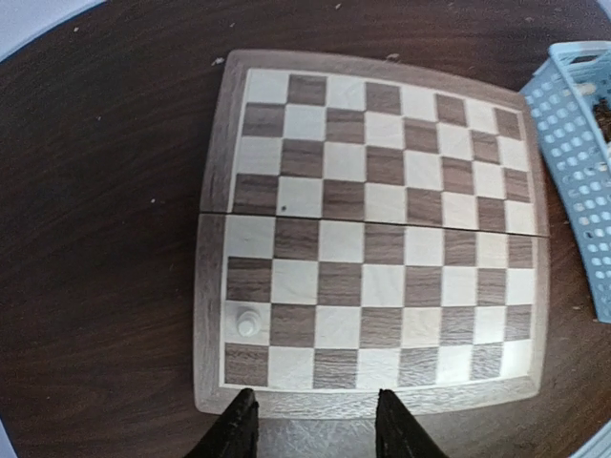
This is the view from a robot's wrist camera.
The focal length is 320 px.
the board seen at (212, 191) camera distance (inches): 9
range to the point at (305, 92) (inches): 9
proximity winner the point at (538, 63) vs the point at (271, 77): point at (271, 77)
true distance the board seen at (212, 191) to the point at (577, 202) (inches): 13
